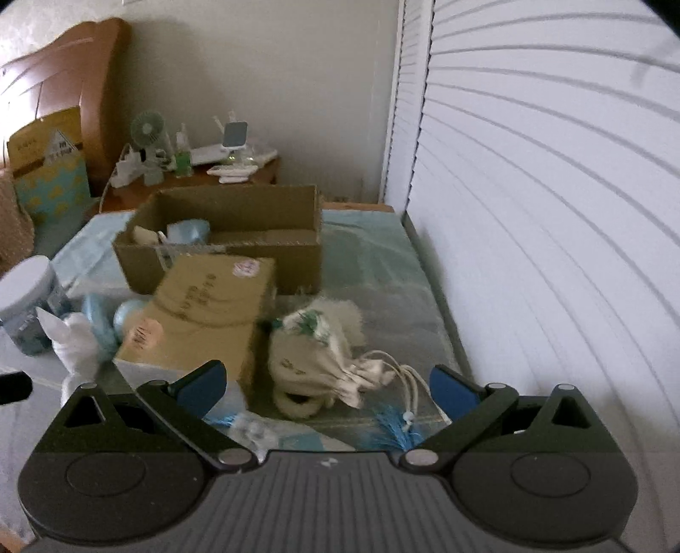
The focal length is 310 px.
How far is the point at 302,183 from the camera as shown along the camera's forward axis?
3.303ft

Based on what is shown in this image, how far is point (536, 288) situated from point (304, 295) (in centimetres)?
21.8

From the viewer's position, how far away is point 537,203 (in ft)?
0.57

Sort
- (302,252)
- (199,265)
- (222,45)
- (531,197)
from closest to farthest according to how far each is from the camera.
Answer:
(531,197)
(199,265)
(302,252)
(222,45)

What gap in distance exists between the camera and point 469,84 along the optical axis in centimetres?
25.5

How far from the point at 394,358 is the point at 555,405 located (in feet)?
0.63

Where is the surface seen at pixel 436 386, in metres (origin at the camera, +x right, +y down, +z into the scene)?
(0.046, 0.040, 0.125)

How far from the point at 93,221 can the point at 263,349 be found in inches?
18.95

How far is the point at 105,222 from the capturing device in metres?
0.46

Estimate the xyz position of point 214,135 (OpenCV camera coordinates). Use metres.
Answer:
(-0.369, -0.503, 0.884)

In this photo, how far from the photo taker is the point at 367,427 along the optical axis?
211 mm

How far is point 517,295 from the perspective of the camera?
0.20 meters

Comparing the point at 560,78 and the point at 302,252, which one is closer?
the point at 560,78

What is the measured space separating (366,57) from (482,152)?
74.9 cm

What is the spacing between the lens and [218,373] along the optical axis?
0.404 feet

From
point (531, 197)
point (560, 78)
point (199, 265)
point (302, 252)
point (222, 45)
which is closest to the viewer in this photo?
point (560, 78)

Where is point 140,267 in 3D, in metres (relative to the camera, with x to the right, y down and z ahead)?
(-0.199, -0.026, 0.290)

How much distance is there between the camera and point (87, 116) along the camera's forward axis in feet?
2.02

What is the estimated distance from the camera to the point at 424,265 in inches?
16.72

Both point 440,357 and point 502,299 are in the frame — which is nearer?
point 502,299

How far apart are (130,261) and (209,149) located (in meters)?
0.71

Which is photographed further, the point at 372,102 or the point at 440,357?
the point at 372,102

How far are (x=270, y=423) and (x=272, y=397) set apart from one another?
0.04m
